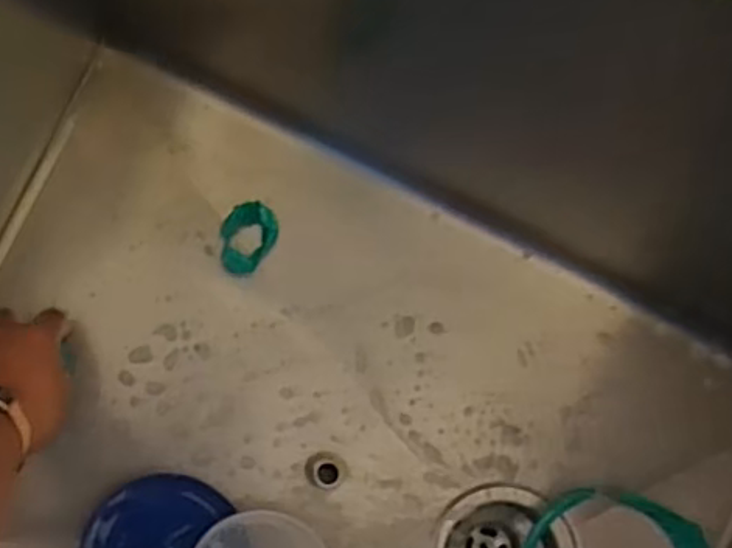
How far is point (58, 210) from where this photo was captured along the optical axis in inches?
24.99

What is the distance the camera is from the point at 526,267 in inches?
27.04

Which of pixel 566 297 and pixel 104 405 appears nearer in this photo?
pixel 104 405

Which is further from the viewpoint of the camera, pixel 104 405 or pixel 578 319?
pixel 578 319

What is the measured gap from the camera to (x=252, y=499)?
63.8cm

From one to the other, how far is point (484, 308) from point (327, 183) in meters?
0.153

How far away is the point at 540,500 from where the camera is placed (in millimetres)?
681

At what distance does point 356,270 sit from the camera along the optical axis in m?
0.672

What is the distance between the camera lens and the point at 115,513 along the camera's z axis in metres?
0.618

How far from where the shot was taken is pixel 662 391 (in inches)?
27.51

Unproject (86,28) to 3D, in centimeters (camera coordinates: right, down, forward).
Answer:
(-23.2, -20.4, 70.6)

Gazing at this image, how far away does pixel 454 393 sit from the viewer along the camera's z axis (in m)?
0.675

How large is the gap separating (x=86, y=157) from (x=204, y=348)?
17.0cm

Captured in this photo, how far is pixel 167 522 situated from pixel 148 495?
24 mm

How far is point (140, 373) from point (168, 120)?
0.196m

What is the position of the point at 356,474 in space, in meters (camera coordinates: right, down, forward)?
(-0.007, 0.152, 0.657)

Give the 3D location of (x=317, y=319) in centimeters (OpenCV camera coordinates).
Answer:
(-3.7, 3.5, 66.7)

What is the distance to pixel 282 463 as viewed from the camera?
2.120 feet

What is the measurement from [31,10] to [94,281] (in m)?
0.233

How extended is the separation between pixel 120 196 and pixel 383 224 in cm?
20.1
